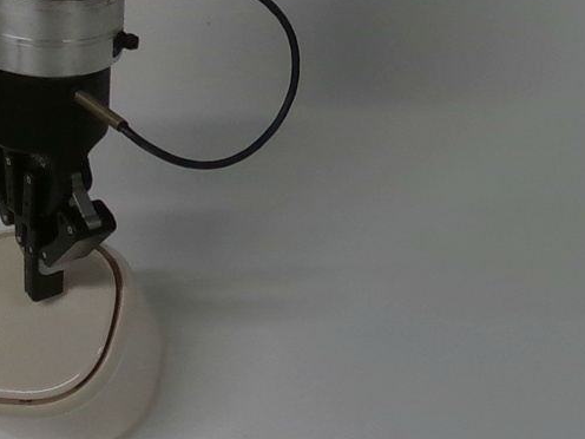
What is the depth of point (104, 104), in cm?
64.0
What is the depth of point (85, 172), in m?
0.64
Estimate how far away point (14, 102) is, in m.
0.60
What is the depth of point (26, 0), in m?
0.56
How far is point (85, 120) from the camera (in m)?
0.62
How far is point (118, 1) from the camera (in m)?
0.60
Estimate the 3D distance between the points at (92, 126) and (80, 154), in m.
0.02
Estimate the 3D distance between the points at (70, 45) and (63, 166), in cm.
8.2
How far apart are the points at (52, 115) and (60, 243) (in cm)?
8.5
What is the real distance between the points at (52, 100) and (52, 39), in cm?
4.2
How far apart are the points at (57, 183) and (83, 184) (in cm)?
1.6
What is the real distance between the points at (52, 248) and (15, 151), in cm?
7.1
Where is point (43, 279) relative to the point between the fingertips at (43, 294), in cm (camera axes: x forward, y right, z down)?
-2.3, 0.9, -1.2
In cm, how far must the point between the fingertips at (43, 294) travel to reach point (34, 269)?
3.1
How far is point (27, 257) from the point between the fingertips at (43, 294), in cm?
3.5
